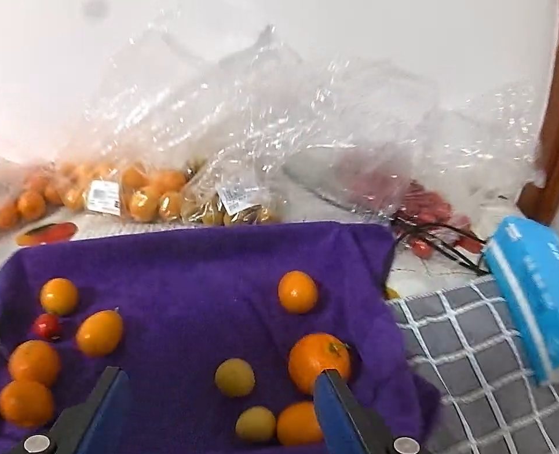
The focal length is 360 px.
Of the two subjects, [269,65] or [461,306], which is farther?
[269,65]

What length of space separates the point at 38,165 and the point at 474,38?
630mm

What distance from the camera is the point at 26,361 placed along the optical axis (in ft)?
0.66

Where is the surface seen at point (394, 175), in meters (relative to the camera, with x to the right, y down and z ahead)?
(0.113, -0.053, 0.335)

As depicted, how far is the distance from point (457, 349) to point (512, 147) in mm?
263

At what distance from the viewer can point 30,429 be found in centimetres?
17.4

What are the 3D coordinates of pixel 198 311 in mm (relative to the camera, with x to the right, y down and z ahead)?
(-67, 71, 287)

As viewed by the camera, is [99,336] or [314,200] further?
[314,200]

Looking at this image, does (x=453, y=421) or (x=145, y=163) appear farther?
(x=145, y=163)

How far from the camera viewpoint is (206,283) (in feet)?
1.02

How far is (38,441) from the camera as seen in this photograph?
0.06 m

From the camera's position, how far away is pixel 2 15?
0.31 m

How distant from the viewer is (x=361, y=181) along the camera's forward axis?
0.35 meters

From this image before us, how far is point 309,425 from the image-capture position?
19.0cm

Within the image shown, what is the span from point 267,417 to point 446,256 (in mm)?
253

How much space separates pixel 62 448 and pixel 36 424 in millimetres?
186

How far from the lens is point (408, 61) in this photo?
41.5 centimetres

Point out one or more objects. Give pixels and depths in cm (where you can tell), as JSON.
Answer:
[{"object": "purple towel", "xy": [204, 259], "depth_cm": 32.7}, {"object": "large stemmed orange", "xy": [318, 363]}, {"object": "small red fruit", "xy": [47, 325], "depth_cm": 24.0}, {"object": "blue tissue pack", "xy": [548, 294]}]
